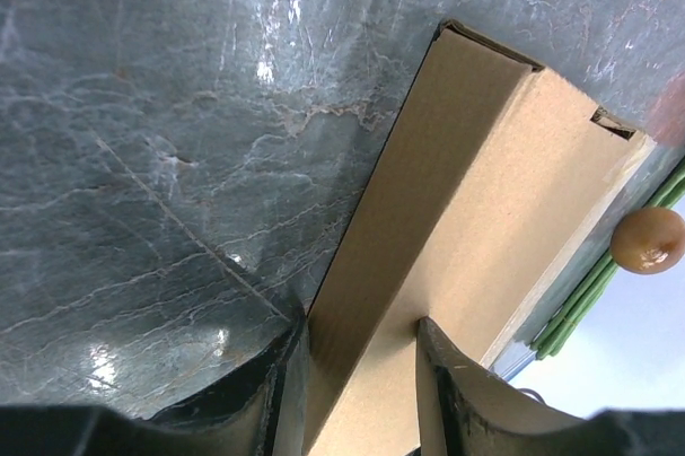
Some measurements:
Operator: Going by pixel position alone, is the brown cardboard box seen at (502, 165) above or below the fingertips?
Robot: Above.
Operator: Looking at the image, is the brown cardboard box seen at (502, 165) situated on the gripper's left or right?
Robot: Right.
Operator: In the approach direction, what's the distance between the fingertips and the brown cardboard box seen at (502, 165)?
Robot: 0.9 cm.
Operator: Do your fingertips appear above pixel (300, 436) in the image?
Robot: Yes.
